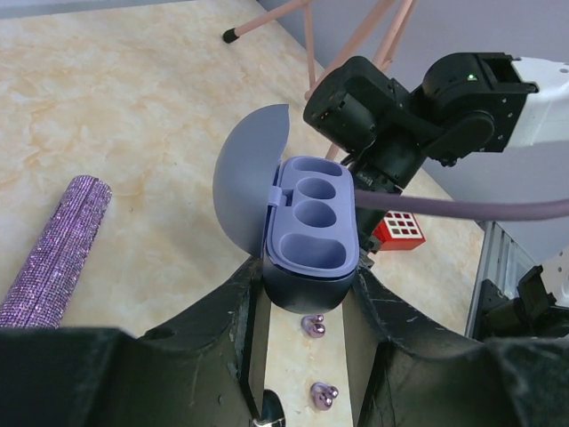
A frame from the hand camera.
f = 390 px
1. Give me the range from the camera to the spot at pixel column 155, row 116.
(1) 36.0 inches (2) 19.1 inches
2
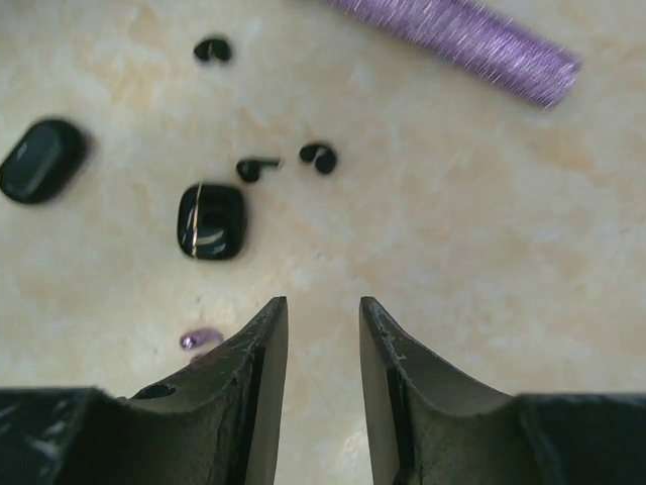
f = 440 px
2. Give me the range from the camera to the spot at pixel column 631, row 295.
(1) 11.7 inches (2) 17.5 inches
1
